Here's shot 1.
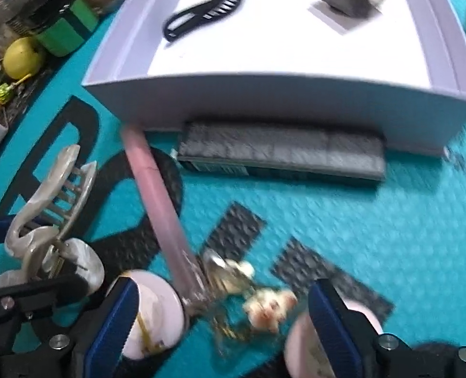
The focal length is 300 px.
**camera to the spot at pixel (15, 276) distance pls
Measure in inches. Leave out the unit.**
5.0

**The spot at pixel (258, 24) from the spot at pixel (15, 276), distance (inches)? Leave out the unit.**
9.5

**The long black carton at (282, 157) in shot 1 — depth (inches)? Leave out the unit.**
6.0

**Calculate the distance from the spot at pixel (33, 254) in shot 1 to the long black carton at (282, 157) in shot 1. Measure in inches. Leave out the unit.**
5.5

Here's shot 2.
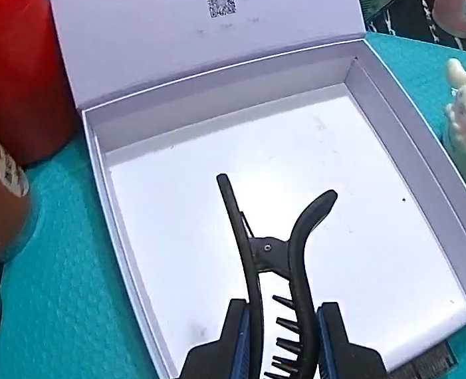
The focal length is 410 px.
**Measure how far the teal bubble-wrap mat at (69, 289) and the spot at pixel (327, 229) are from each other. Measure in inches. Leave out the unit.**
7.3

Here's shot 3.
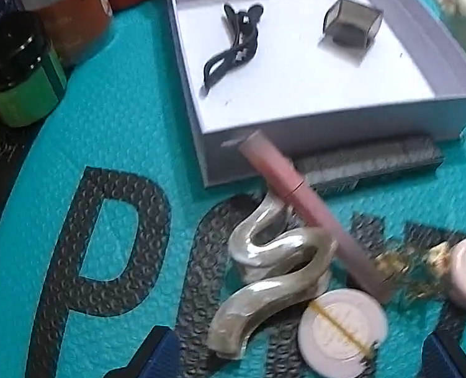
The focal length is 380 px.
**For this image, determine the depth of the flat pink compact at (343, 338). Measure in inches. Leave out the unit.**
7.9

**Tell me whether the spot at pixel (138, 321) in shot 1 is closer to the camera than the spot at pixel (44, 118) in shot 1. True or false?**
True

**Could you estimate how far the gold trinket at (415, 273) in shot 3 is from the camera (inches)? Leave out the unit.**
8.2

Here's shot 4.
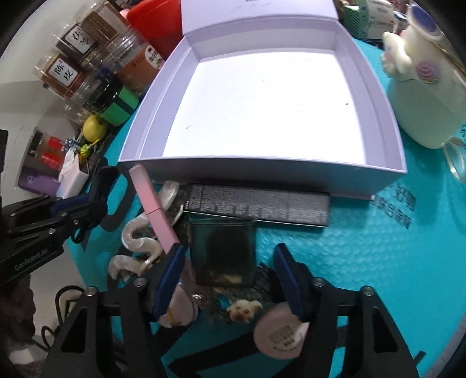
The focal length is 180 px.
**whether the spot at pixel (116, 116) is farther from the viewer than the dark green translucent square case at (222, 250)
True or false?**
True

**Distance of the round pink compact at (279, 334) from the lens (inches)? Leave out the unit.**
3.8

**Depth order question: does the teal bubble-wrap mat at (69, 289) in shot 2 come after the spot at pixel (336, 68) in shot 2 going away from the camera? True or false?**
False

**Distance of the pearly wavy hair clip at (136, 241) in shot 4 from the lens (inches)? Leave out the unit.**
5.5

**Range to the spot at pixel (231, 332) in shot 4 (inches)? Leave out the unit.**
5.0

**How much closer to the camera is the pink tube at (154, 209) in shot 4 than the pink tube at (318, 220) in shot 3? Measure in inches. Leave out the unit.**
3.3

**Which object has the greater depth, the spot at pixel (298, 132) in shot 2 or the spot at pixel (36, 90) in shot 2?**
spot at pixel (298, 132) in shot 2

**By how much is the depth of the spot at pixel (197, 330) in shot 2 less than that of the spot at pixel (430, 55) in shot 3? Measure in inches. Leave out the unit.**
2.0

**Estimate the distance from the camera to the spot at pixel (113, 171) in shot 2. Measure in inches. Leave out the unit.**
11.7

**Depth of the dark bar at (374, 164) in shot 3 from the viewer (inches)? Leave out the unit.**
9.8

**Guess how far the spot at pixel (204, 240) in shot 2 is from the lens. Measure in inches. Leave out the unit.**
10.9

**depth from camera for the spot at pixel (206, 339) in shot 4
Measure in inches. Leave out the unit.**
5.2

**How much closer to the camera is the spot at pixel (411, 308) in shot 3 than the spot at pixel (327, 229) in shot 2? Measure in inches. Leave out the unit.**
2.5

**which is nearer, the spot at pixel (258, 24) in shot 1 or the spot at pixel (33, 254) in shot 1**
spot at pixel (33, 254) in shot 1

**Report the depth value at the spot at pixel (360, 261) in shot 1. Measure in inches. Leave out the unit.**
5.6

